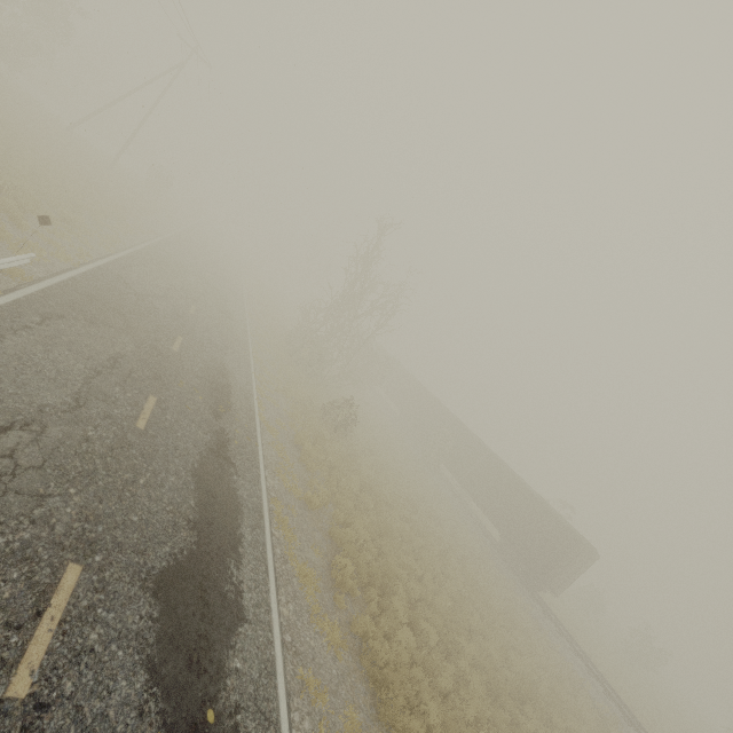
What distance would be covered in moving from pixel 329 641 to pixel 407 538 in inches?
309

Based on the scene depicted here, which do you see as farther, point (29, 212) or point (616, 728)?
point (616, 728)

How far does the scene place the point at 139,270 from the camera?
16.3 m

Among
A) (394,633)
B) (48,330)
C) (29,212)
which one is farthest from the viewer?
(29,212)

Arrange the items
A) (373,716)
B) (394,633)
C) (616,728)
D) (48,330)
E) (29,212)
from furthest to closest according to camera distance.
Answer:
(616,728) > (29,212) > (394,633) > (48,330) > (373,716)

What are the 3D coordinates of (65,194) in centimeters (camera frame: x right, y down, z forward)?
(-1388, -796, 1692)

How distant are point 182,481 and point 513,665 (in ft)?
46.2

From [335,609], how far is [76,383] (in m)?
7.69

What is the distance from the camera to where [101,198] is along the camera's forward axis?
68.7ft

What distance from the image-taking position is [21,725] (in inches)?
137

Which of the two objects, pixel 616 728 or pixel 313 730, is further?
pixel 616 728

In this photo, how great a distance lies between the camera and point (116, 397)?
826 centimetres

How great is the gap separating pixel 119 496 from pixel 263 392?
10041mm

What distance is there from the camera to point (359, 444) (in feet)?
72.2

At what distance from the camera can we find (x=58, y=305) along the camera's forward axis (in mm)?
9570

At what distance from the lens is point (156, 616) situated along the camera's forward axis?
5.21m

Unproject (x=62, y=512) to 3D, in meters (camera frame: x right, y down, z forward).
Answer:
(-4.43, 2.13, 5.34)

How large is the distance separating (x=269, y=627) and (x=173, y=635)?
2009mm

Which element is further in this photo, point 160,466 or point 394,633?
point 394,633

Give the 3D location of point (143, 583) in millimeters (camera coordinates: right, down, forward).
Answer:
(-3305, 3220, 5438)
